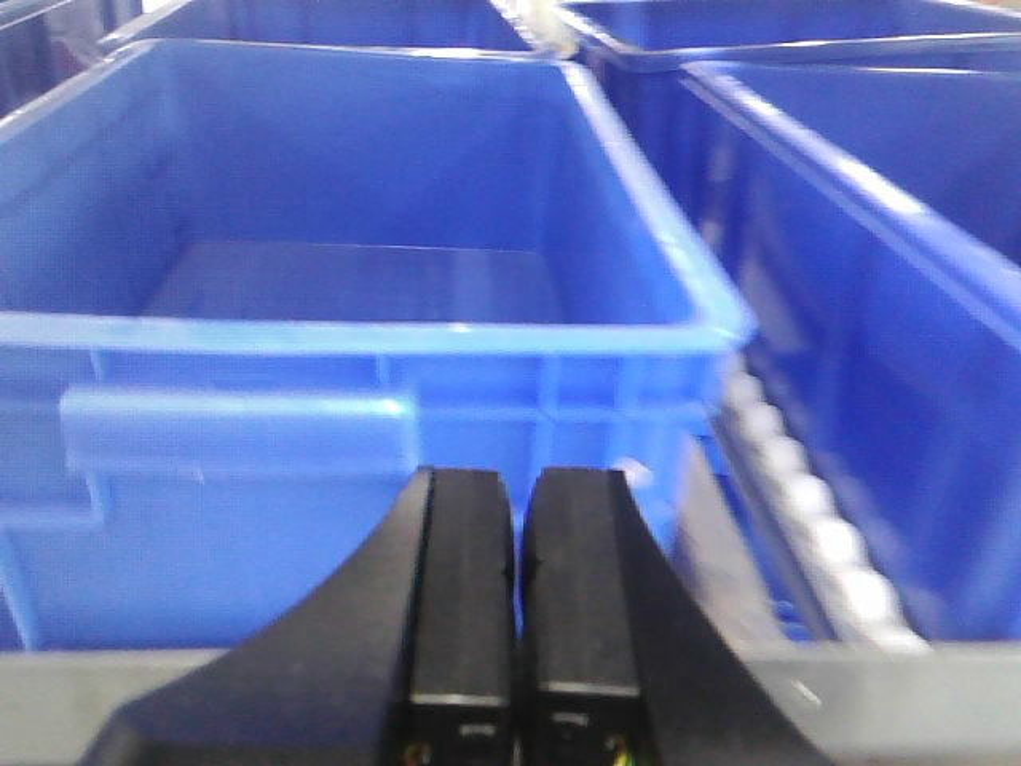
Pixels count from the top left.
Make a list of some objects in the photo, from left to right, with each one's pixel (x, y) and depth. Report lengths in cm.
- blue plastic bin: [249, 289]; 58.9 cm
- white roller track: [862, 605]; 38.4 cm
- blue plastic bin: [868, 221]; 39.8 cm

